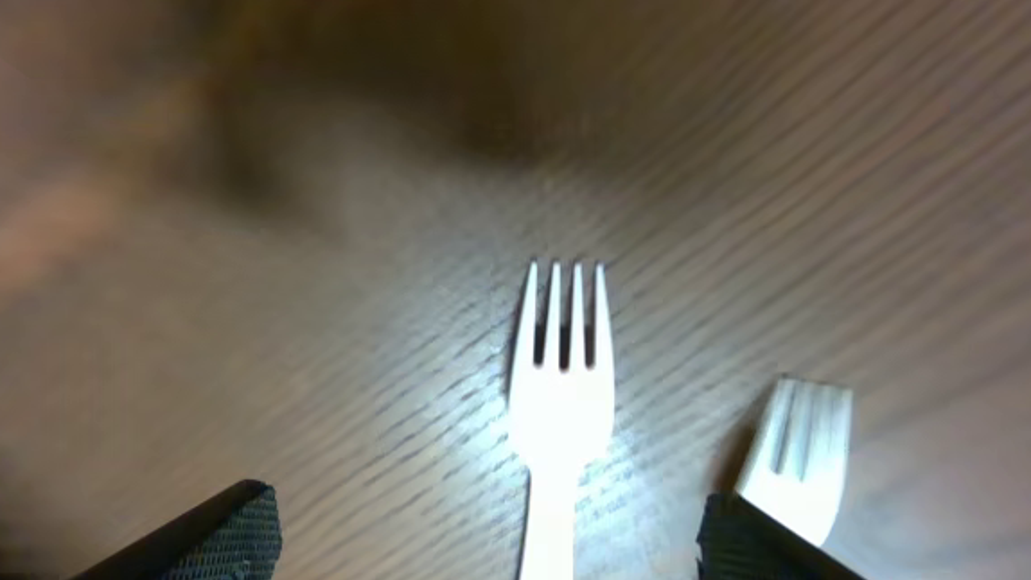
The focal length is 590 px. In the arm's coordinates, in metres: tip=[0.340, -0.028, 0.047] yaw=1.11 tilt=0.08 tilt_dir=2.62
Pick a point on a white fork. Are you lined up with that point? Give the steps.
White fork: pixel (559, 399)
Spot straight below the gripper: (484, 375)
Gap right in the picture: about 0.020 m
Gap up in the picture: about -0.007 m
Picture right, in the arm's axes = (cos(yaw), sin(yaw)) = (cos(1.11), sin(1.11)) = (0.445, 0.896)
Picture up, in the arm's axes = (-sin(yaw), cos(yaw)) = (-0.896, 0.445)
Move = gap right * picture right + gap up * picture up = 0.020 * (0.445, 0.896) + (-0.007) * (-0.896, 0.445) = (0.015, 0.015) m
New position = tip + move = (0.340, -0.028) + (0.015, 0.015) = (0.355, -0.013) m
Length of the move = sqrt(0.015^2 + 0.015^2) = 0.021 m
Lined up (within 0.02 m)? 0.021 >= 0.02, so no
